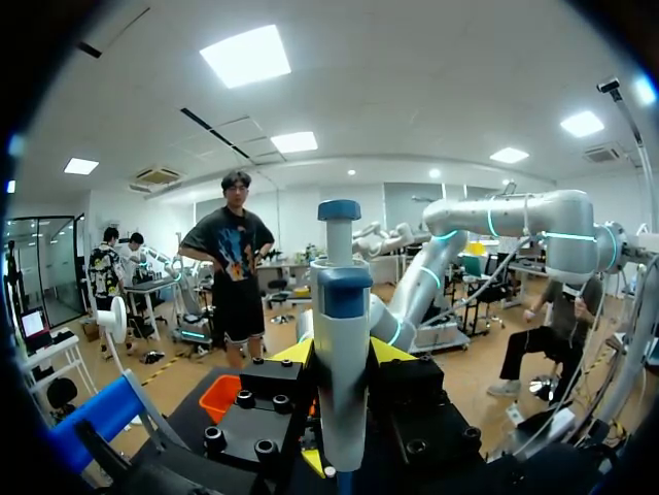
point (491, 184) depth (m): 4.60
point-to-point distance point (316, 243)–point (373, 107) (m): 3.50
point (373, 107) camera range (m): 2.00
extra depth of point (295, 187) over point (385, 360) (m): 4.97
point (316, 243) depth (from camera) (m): 5.10
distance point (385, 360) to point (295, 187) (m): 5.39
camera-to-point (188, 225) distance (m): 5.15
